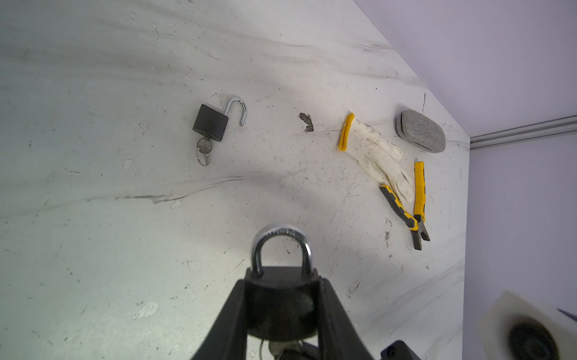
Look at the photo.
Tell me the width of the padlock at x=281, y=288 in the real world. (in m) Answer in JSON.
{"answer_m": 0.030}
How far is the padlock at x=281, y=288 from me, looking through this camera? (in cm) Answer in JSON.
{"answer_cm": 8.0}
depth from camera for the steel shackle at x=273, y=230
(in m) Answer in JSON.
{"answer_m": 0.082}
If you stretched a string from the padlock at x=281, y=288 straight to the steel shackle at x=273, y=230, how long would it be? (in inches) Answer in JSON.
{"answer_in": 0.8}
